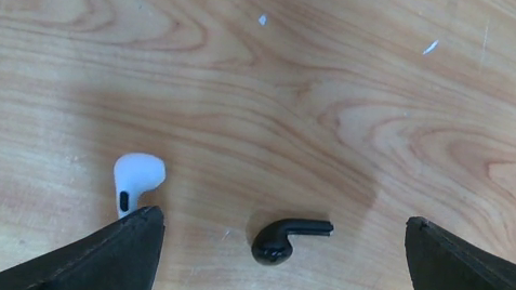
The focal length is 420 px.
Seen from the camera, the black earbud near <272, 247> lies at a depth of 15.6 centimeters.
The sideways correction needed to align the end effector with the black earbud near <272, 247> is 0.3 centimeters left.
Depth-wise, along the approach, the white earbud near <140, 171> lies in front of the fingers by 0.7 centimeters.
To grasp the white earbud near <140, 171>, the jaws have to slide left.
